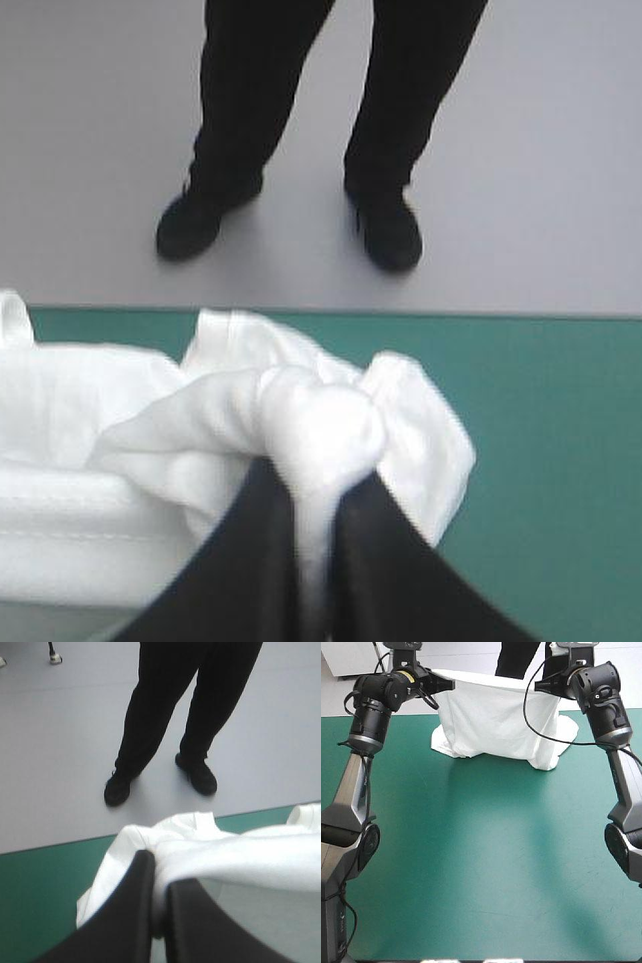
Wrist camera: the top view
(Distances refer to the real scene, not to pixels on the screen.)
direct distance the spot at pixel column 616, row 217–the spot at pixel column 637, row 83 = 29.8 centimetres
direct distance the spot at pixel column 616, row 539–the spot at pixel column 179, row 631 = 37.6 centimetres
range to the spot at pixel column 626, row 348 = 46.6 centimetres
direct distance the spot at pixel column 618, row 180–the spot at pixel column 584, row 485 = 84.3 centimetres
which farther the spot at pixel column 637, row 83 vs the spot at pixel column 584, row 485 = the spot at pixel column 637, row 83
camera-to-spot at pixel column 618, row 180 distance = 114.3 centimetres
